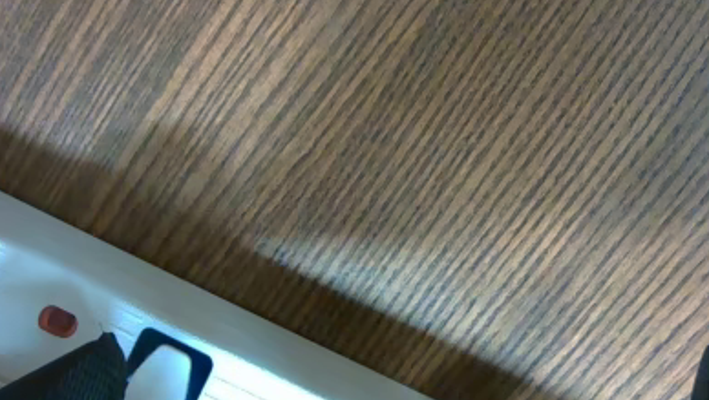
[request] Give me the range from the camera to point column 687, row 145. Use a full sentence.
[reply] In camera coordinates, point column 687, row 145 has a depth of 110 millimetres.
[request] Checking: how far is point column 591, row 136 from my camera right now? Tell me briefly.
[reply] Point column 591, row 136 sits 114 millimetres from the camera.
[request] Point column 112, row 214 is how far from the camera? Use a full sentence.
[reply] Seen from the camera, point column 112, row 214 lies at a depth of 140 millimetres.
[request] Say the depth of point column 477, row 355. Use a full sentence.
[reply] The camera's distance to point column 477, row 355 comes out to 128 millimetres.
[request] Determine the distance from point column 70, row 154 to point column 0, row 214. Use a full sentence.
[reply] The distance of point column 70, row 154 from point column 0, row 214 is about 18 millimetres.
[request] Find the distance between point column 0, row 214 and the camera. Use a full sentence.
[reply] The distance from the camera to point column 0, row 214 is 132 millimetres.
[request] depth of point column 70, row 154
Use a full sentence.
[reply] From the lens, point column 70, row 154 is about 139 millimetres away.
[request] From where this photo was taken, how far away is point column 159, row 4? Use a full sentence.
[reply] From the viewpoint of this photo, point column 159, row 4 is 128 millimetres away.
